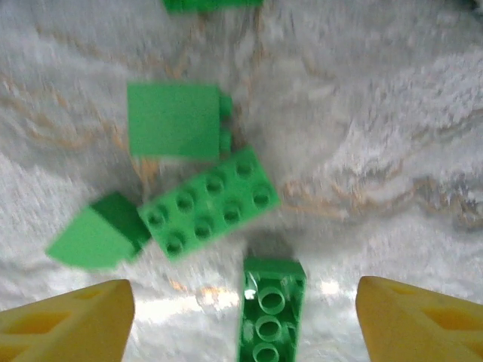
After turning this image a quarter turn clockwise, is the flat green square below or above the narrow green brick @ x=272, y=309? above
Taking horizontal pixel position as a number rising toward the right, does the narrow green brick @ x=272, y=309 score higher than the flat green square? yes
